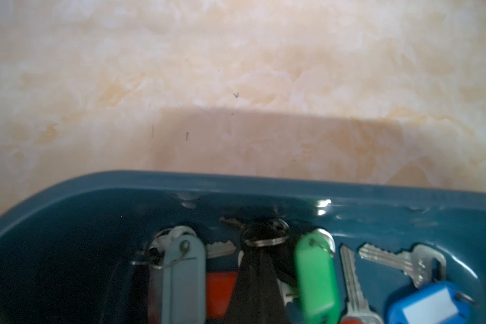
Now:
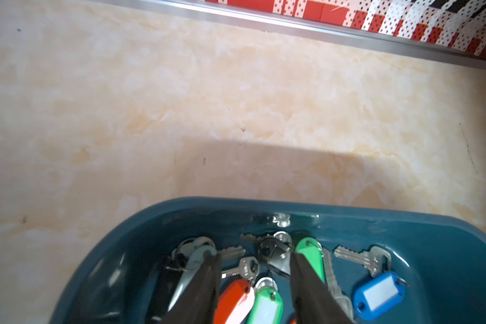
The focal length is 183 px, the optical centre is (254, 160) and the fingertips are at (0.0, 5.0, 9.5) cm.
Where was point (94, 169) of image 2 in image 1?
[61, 148]
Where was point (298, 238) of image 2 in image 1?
[303, 232]
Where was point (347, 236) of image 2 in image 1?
[379, 230]
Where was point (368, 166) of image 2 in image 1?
[409, 135]
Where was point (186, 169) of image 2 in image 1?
[165, 145]
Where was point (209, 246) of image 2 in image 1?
[189, 238]
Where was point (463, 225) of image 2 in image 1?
out of view
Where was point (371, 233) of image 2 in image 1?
[416, 227]
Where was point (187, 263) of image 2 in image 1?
[162, 259]
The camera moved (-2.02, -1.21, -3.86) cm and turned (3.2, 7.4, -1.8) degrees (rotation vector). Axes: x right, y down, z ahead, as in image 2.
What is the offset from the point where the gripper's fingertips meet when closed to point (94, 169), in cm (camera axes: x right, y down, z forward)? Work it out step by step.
In image 1: (61, 148)
Lens distortion: small
With the camera's turn undone = (61, 148) rotated by (-3.2, -7.4, 1.8) degrees = (4, 150)
Disparity in x = 4 - 94 = -90 px
Pixels from centre = 4 - 254 = -250 px
Depth = (focal length × move right - pixels from centre × move ahead) / disparity = (183 × (-2.02) - (-250) × (-3.86)) / (-90) = (-369.66 - 965) / (-90) = -1334.66 / (-90) = 14.8 cm
Right of the camera = (x - centre x) × depth / focal length = (94 - 254) × 14.8 / 183 = -12.9 cm
Down from the camera = (y - centre y) × depth / focal length = (169 - 160) × 14.8 / 183 = 0.7 cm
From the fingertips = (right, down, depth) - fingertips = (-12.9, 0.7, 14.8) - (0.0, 5.0, 9.5) = (-12.9, -4.3, 5.3) cm
Would closing now pinch that exact spot? no
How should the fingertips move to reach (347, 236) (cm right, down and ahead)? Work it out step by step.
In image 1: (379, 230)
Lens distortion: small
With the camera's turn undone = (379, 230) rotated by (-3.2, -7.4, 1.8) degrees = (347, 240)
Disparity in y = 240 - 236 = 4 px, too small to triangulate
Depth by eye ≈ 15.7 cm
Right of the camera ≈ 8.0 cm
Down from the camera ≈ 6.1 cm
From the fingertips = (right, down, depth) - fingertips = (8.0, 6.1, 15.7) - (0.0, 5.0, 9.5) = (8.0, 1.1, 6.2) cm
Would closing now pinch that exact spot? no
